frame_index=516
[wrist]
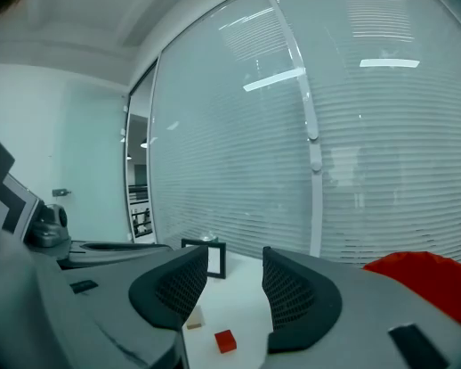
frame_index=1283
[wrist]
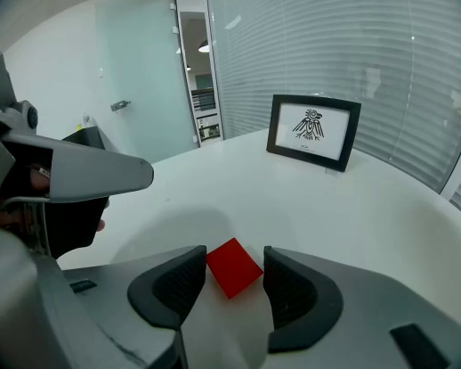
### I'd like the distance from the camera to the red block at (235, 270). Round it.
4 in.

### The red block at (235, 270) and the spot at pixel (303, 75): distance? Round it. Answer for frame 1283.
19 in.

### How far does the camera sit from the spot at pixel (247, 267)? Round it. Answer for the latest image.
4 in.

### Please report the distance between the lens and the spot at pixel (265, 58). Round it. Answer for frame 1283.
15 in.

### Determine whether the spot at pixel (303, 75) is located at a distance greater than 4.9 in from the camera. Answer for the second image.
Yes.

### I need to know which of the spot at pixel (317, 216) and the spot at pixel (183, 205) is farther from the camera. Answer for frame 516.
The spot at pixel (183, 205).

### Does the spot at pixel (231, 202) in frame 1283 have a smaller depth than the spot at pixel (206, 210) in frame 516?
Yes.

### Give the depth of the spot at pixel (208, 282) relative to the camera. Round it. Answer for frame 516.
13 in.

